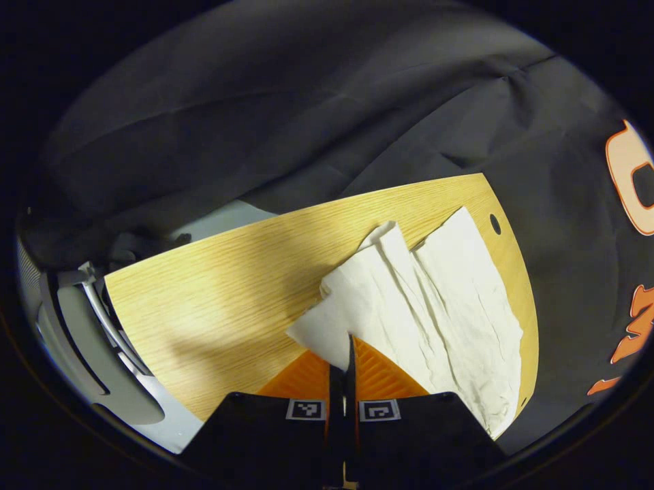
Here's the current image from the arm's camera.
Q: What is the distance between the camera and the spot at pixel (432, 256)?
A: 0.245 m.
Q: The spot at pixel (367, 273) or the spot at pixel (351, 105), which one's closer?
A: The spot at pixel (367, 273).
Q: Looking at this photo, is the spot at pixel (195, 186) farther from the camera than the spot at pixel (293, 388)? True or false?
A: True.
